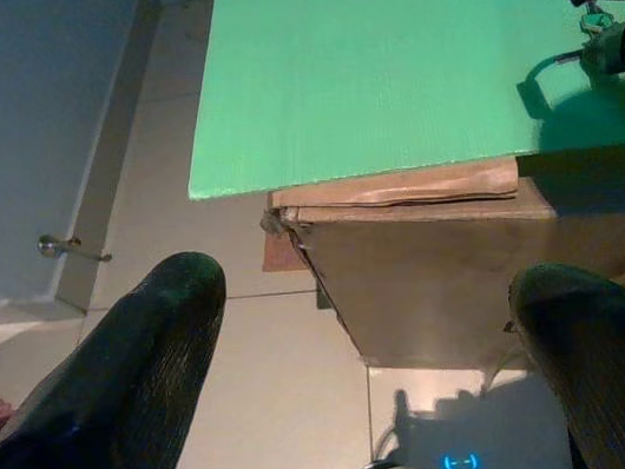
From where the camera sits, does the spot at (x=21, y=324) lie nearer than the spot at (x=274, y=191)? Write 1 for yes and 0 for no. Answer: 0
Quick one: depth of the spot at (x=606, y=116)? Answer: 300 mm
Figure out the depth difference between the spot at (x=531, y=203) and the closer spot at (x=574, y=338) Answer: 221 mm
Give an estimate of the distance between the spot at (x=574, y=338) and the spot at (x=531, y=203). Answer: 244 mm
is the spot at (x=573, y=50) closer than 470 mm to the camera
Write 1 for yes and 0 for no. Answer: 1
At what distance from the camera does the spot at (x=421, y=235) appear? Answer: 327 mm
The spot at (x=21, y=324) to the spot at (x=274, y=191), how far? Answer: 844 mm
